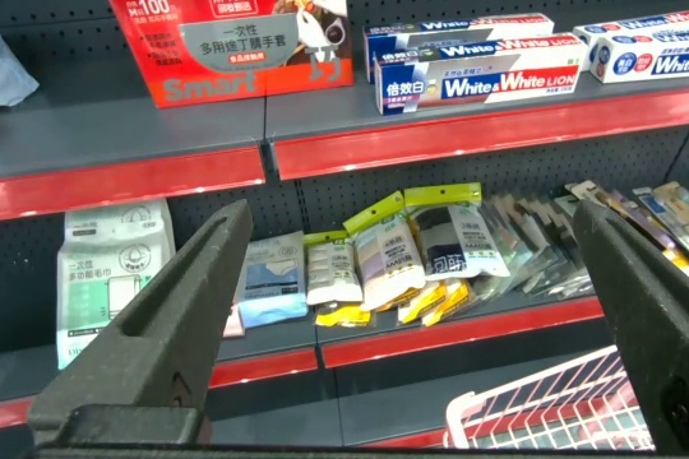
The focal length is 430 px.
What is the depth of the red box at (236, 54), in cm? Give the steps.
Actual span ≈ 23.5 cm
Opposite edges: (133, 54), (350, 54)
Span in pixels = 350 - 133 = 217 px
Depth = focal length · actual span / span in pixels = 430 · 23.5 / 217 = 46.6 cm
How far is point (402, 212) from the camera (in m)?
0.840
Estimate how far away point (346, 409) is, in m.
1.039
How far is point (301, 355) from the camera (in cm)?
73.4
